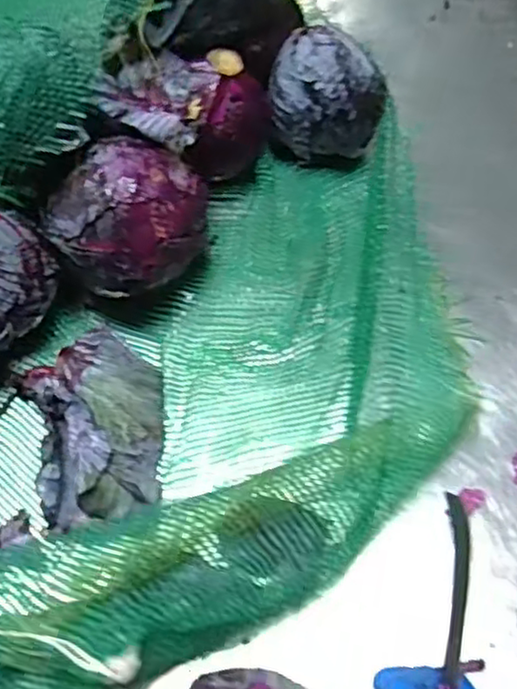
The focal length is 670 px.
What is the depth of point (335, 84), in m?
0.579
